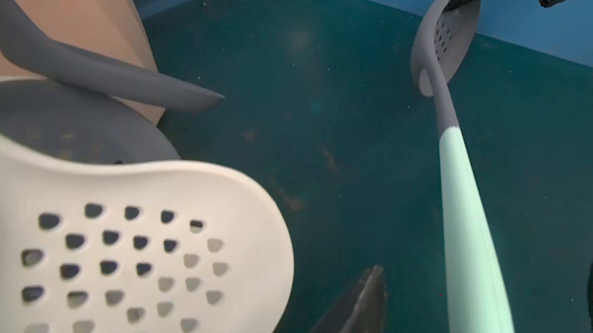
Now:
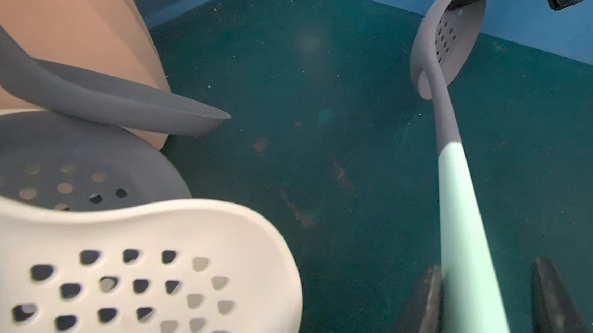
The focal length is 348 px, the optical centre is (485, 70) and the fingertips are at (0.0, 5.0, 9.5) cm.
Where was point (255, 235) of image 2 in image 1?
[251, 203]
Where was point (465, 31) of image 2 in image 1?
[461, 31]
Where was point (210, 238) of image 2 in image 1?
[207, 202]
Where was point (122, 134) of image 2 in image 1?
[120, 107]
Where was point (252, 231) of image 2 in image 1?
[249, 198]
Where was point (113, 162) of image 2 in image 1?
[111, 134]
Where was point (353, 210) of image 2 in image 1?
[342, 195]
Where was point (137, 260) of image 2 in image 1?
[138, 217]
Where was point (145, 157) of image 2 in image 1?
[142, 130]
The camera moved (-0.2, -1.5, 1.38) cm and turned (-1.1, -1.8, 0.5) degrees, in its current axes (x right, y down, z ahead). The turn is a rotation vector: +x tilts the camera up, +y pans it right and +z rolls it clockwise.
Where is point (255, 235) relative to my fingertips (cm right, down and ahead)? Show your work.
Match in image 1: (251, 203)
Lens distortion: small
Corrected for the turn = (251, 203) rotated by (1.1, 1.8, -0.5) degrees = (269, 195)
Disparity in y = 195 - 235 = -40 px
Pixels from centre = 195 - 70 = 125 px
Depth = (focal length · move down - pixels from centre · move ahead) / disparity = (348 · (-1.5) - 125 · 1.38) / (-40) = (-522 - 172.5) / (-40) = -694.5 / (-40) = 17.4 cm
Right of the camera ≈ -11.5 cm
Down from the camera ≈ 7.7 cm
From the fingertips = (right, down, depth) - fingertips = (-11.5, 7.7, 17.4) - (0.0, 5.0, 9.5) = (-11.5, 2.7, 7.9) cm
Between the fingers? no
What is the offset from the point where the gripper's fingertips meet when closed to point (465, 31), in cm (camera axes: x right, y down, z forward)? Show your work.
Match in image 1: (461, 31)
Lens distortion: small
Corrected for the turn = (461, 31) rotated by (1.1, 1.8, -0.5) degrees = (472, 24)
Disparity in x = 472 - 465 = 7 px, too small to triangulate
Depth by eye ≈ 28.2 cm
Right of the camera ≈ -1.6 cm
Down from the camera ≈ -3.0 cm
From the fingertips = (right, down, depth) - fingertips = (-1.6, -3.0, 28.2) - (0.0, 5.0, 9.5) = (-1.6, -8.0, 18.7) cm
Between the fingers? no
